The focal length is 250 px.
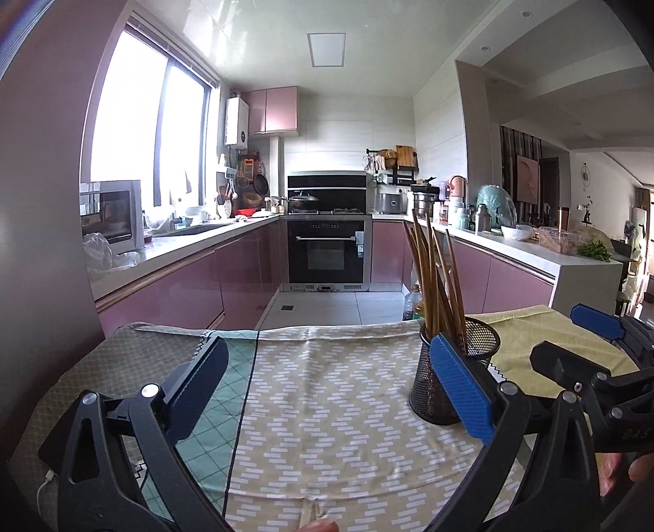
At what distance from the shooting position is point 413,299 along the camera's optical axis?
1.78m

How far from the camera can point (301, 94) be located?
2.55 meters

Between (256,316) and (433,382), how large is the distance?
5.571 ft

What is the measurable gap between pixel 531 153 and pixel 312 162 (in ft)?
11.05

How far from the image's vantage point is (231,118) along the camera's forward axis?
6.924 ft

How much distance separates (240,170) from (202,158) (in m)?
0.54

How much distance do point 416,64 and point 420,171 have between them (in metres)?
1.27

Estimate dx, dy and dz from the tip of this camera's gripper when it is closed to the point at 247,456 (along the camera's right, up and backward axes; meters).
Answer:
(-0.078, -0.148, -0.050)

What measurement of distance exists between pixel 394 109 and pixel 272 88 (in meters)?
1.48

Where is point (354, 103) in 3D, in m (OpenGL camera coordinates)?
(0.313, 1.946, -2.587)

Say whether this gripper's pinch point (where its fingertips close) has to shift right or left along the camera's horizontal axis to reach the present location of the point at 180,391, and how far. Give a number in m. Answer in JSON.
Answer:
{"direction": "left", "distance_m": 0.052}

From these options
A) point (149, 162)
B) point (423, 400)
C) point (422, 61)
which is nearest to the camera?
point (423, 400)

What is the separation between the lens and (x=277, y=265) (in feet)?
8.06

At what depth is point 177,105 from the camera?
58.41 inches

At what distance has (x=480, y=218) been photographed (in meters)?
1.26

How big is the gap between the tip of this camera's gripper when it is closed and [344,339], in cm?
26.5

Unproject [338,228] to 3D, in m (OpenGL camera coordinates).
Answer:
(0.092, 0.357, -2.434)

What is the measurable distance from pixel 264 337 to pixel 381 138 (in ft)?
9.62

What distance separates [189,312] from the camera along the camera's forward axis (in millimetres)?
827

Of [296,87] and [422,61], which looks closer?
[422,61]

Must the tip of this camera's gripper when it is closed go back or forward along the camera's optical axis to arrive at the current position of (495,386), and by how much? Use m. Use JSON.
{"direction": "back", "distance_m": 0.064}

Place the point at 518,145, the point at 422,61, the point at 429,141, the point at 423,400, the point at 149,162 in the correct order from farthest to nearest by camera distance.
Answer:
the point at 518,145, the point at 429,141, the point at 422,61, the point at 149,162, the point at 423,400

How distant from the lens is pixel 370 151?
2713 millimetres

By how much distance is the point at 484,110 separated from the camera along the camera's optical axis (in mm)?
1467

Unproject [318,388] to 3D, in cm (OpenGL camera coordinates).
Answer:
(-1.3, -15.4, -28.6)

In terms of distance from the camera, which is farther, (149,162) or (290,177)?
(290,177)

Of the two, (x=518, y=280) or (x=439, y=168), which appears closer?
(x=518, y=280)
